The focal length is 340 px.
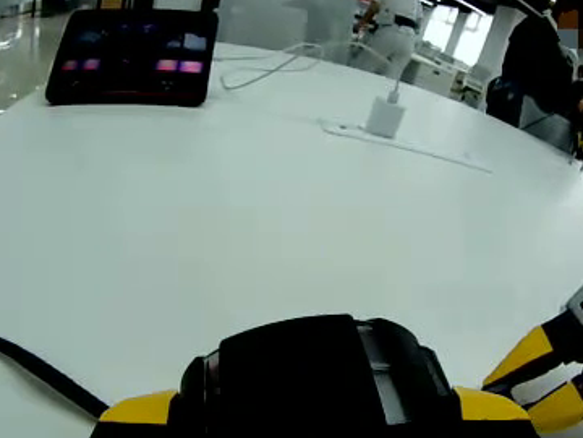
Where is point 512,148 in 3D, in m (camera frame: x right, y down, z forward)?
(0.586, -0.198, 0.763)

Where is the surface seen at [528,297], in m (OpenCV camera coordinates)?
(0.218, 0.071, 0.254)

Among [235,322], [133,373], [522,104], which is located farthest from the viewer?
[522,104]

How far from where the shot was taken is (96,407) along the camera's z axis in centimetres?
11.0

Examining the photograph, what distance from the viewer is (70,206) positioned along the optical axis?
8.68 inches

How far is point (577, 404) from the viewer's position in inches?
4.33

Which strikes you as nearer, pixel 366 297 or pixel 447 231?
pixel 366 297

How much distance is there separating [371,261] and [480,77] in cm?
522.5

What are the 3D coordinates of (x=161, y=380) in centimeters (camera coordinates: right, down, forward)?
(-6.4, 7.5, 14.1)

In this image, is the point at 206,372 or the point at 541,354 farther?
the point at 541,354

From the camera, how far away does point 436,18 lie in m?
4.929

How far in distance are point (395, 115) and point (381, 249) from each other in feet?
0.889

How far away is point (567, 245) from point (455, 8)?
249.48 inches

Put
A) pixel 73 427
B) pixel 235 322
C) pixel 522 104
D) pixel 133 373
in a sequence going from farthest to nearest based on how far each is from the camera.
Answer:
pixel 522 104 > pixel 235 322 > pixel 133 373 > pixel 73 427

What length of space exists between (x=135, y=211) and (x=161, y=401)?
17.6 cm

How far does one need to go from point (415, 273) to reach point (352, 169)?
15.8 centimetres

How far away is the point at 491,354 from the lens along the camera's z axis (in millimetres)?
194

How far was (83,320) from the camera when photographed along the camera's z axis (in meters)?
0.154

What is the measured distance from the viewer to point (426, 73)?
278.3cm

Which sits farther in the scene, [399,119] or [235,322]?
[399,119]

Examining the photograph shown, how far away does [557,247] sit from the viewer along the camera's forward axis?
35.7 centimetres

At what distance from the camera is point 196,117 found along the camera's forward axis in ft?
1.302

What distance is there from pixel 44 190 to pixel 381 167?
0.355 meters
